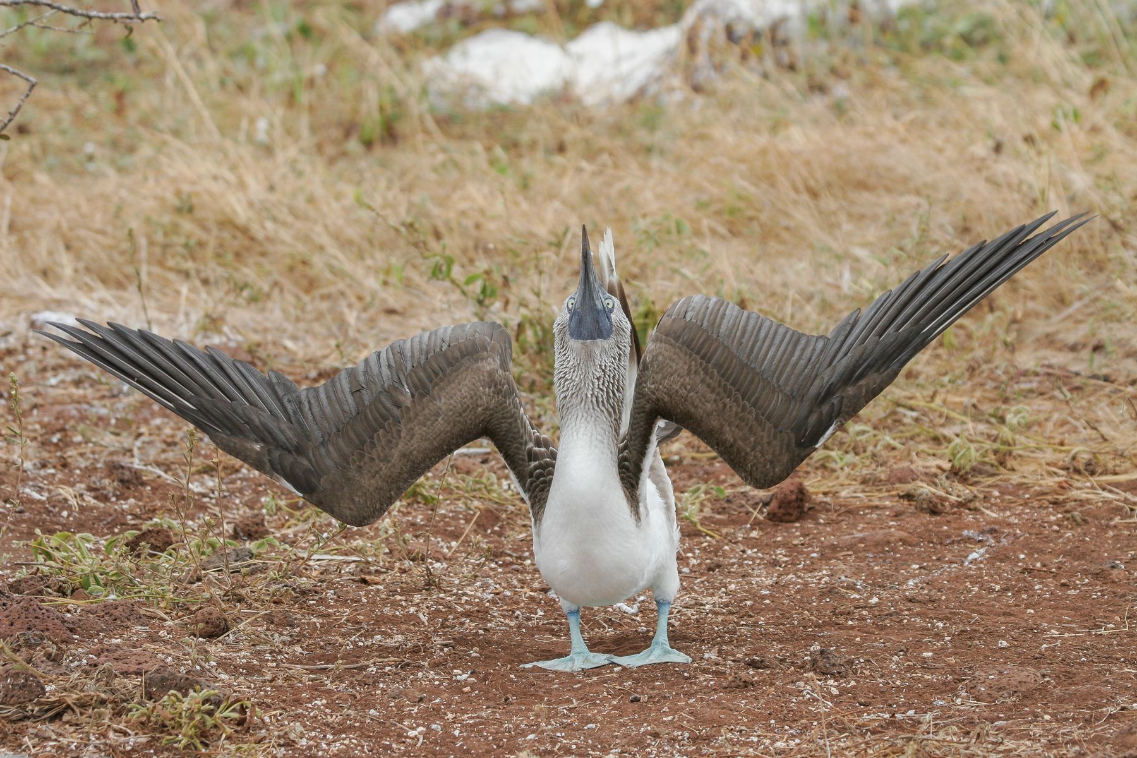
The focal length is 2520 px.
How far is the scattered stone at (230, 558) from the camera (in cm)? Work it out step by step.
Opposite edges: (200, 564), (252, 551)
True size: about 20.5 cm
Size in pixels = sqrt((252 - 200)^2 + (564 - 551)^2) = 54 px
Distance from the camera = focal length * true size / size in pixels = 2520 * 20.5 / 54 = 956.7 cm
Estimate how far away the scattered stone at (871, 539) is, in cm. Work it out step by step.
Opposite edges: (836, 541), (915, 536)
True size: about 32.5 cm
Size in pixels = sqrt((915 - 836)^2 + (541 - 536)^2) = 79 px
Distance from the camera = focal length * true size / size in pixels = 2520 * 32.5 / 79 = 1036.7 cm
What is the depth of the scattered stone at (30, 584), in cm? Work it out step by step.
Opposite edges: (8, 584), (47, 584)
True size: about 13.8 cm
Size in pixels = 47 - 8 = 39 px
Distance from the camera = focal length * true size / size in pixels = 2520 * 13.8 / 39 = 891.7 cm
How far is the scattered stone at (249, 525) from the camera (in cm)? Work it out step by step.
Opposite edges: (232, 531), (271, 531)
True size: about 16.0 cm
Size in pixels = 271 - 232 = 39 px
Distance from the camera = focal length * true size / size in pixels = 2520 * 16.0 / 39 = 1033.8 cm
